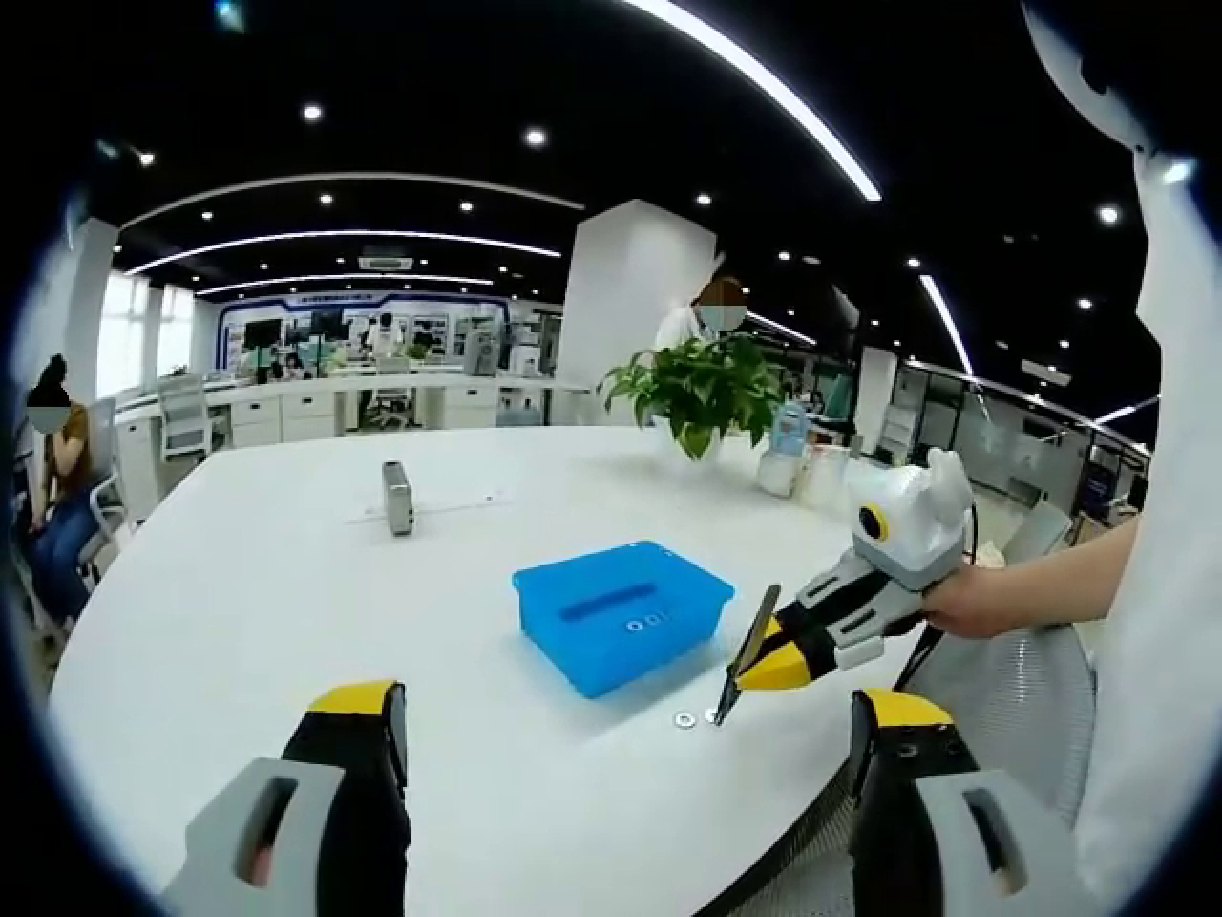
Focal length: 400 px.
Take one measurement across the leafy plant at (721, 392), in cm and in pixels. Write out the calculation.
Physical size ≈ 31.9 cm
Endpoints: (635, 413), (776, 379)
Size in the image = sqrt((776 - 635)^2 + (413 - 379)^2) = 145 px
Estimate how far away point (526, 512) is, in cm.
58.5
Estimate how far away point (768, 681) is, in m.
0.221
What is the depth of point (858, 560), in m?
0.257
